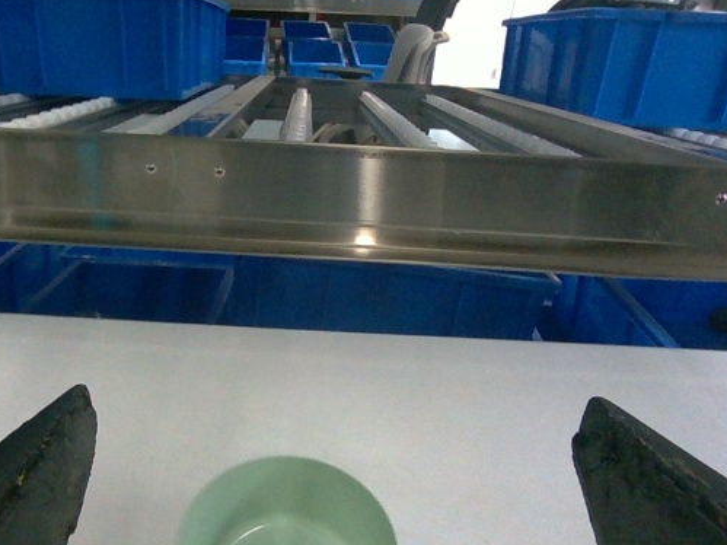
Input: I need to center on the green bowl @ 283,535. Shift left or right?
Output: left
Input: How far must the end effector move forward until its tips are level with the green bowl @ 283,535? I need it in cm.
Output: 15.7
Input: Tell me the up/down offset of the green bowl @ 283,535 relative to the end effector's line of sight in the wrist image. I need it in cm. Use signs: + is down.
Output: 25.3
